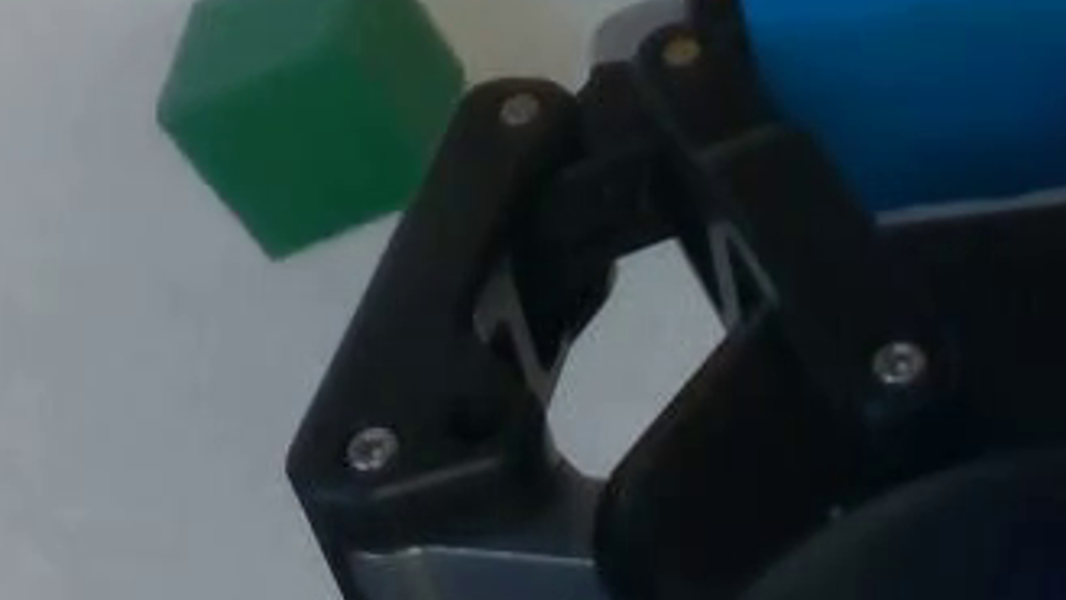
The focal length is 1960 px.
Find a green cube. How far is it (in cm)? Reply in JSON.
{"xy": [312, 85], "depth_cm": 44.3}
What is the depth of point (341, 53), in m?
0.439
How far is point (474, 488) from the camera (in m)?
0.149
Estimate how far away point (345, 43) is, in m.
0.440
